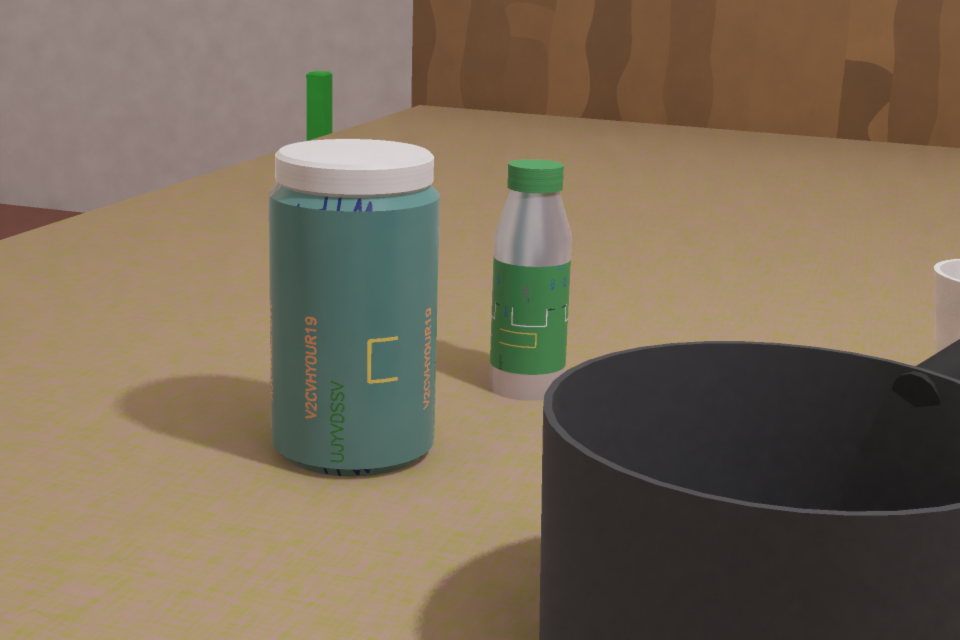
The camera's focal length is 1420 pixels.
Q: Which lies at a shorter distance from the camera: the jar at (353, 305) or the bottle at (530, 283)? Answer in a sentence.
A: The nearer one is the jar.
Q: Estimate the camera's range to the surface at (509, 338). Measure in meters. Tell me briefly.
A: 0.773 m.
Q: Measure how far the jar at (353, 305) and the bottle at (530, 283) are from each other. Measure in meters. Tell me briefly.
A: Somewhere around 0.148 m.
Q: distance from camera to the surface at (553, 401) (meters)? Tell me briefly.
A: Maybe 0.507 m.
Q: Compare the surface at (788, 157) with the surface at (818, 213): which one is closer to the camera? Answer in a sentence.
A: I'd say the surface at (818, 213).
Q: What's the camera's distance to the surface at (557, 500) (meters)? Tell me briefly.
A: 0.474 m.
